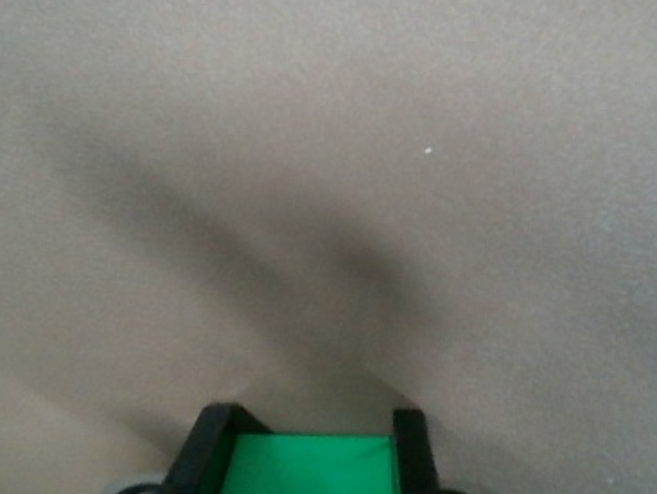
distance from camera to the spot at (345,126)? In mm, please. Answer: about 129 millimeters
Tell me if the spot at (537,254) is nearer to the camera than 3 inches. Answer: no
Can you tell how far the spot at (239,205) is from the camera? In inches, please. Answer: about 5.3 inches
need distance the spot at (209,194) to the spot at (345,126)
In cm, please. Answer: about 3.0 centimeters
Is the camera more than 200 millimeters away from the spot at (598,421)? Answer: no
